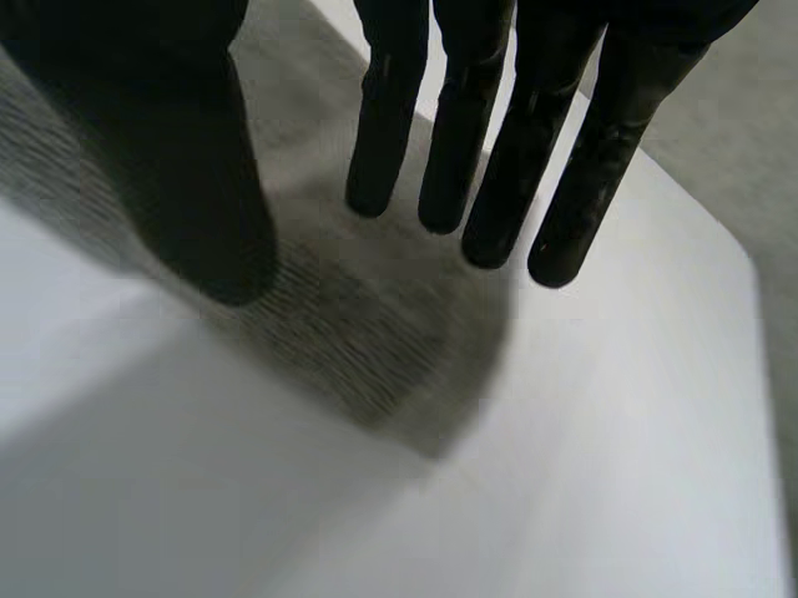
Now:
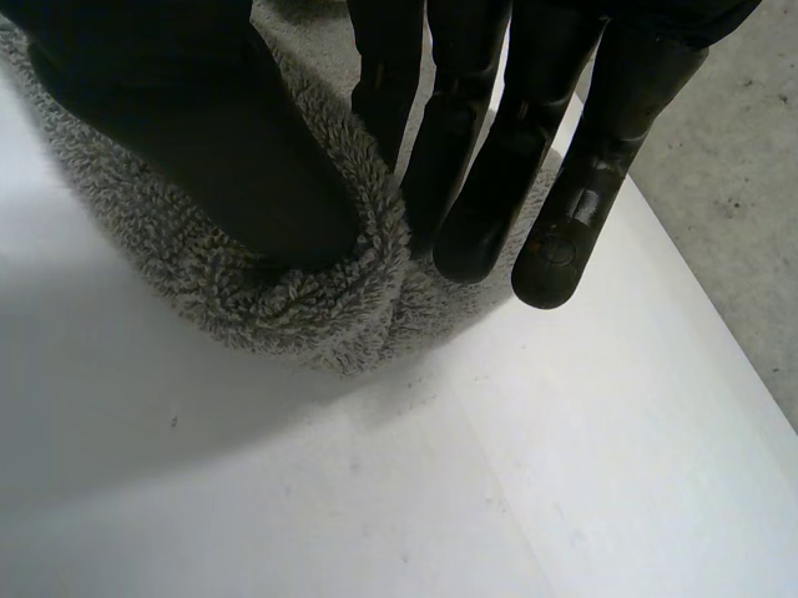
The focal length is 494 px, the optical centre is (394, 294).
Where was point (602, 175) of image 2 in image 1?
moved
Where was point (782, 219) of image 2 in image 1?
out of view
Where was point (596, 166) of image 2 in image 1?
moved
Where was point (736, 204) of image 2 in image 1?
out of view
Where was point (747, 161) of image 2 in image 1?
out of view
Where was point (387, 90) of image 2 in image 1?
moved
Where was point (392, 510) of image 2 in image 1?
out of view
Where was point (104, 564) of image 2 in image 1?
out of view
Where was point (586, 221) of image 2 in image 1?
moved
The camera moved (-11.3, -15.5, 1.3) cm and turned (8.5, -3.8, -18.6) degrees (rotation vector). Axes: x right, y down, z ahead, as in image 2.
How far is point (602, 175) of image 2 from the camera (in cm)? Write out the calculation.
Same point in image 1: it moved, so can't triangulate
Estimated depth ≈ 11.7 cm
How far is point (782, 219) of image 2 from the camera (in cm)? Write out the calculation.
Same point in image 1: out of view, so can't triangulate
Estimated depth ≈ 54.2 cm
